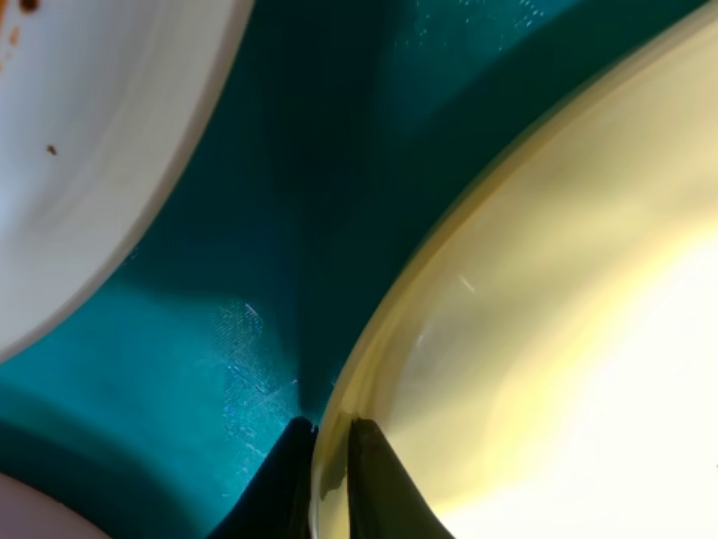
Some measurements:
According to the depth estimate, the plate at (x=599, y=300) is 8.7 centimeters from the camera.
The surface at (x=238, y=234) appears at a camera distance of 7.8 centimeters.
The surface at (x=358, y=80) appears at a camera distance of 6.8 centimeters.
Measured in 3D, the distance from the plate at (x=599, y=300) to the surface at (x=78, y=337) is 9.4 centimeters.
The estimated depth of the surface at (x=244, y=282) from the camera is 8.2 centimeters.
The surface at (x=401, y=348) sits 9.0 centimeters from the camera.
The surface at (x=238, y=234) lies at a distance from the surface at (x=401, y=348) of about 3.6 centimeters.
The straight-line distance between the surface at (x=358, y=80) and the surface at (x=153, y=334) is 5.7 centimeters.
